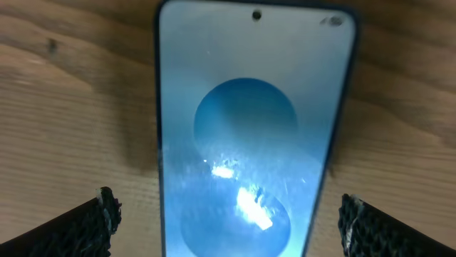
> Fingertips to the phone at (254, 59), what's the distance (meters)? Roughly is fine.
It measures 0.06 metres.
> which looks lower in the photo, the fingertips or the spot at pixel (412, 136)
In the photo, the fingertips appear lower than the spot at pixel (412, 136).
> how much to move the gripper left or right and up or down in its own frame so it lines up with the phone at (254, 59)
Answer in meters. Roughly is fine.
It's 0.01 metres right and 0.06 metres up.
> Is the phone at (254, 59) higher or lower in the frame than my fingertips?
In the frame, the phone at (254, 59) appears higher than the fingertips.
